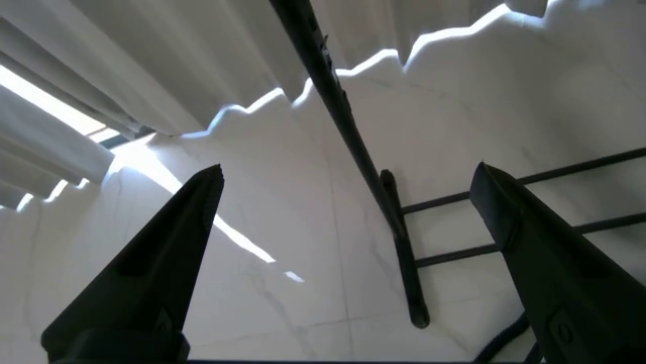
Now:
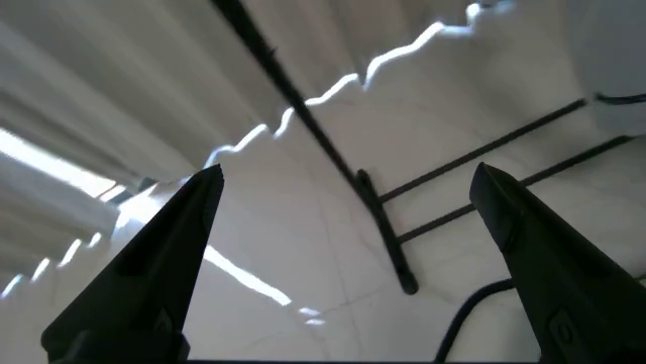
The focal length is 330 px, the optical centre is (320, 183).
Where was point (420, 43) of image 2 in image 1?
[479, 27]
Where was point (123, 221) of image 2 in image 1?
[116, 168]
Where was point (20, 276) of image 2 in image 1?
[4, 206]
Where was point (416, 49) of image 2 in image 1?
[473, 32]
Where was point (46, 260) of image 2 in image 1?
[31, 194]
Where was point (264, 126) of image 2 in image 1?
[282, 91]
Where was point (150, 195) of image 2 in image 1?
[148, 144]
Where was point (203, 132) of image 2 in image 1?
[214, 88]
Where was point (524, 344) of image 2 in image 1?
out of view
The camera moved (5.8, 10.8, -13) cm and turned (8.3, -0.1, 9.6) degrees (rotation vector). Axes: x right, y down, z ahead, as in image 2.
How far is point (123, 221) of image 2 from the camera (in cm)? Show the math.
Match in image 1: (116, 168)
Lens distortion: small
Corrected for the turn = (116, 168) rotated by (-8.3, 0.1, -9.6) degrees = (119, 250)
Disparity in y = 250 - 221 = 29 px
Pixels from centre = 250 - 183 = 67 px
Depth = (focal length * move down - pixels from centre * move ahead) / disparity = (330 * 10.8 - 67 * (-13)) / 29 = (3564 - (-871)) / 29 = 4435 / 29 = 152.9 cm
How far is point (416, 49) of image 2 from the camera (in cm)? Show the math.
Match in image 1: (473, 32)
Lens distortion: small
Corrected for the turn = (473, 32) rotated by (-8.3, 0.1, -9.6) degrees = (443, 65)
Disparity in x = 443 - 416 = 27 px
Pixels from centre = 443 - 320 = 123 px
Depth = (focal length * move right - pixels from centre * move ahead) / disparity = (330 * 5.8 - 123 * (-13)) / 27 = (1914 - (-1599)) / 27 = 3513 / 27 = 130.1 cm
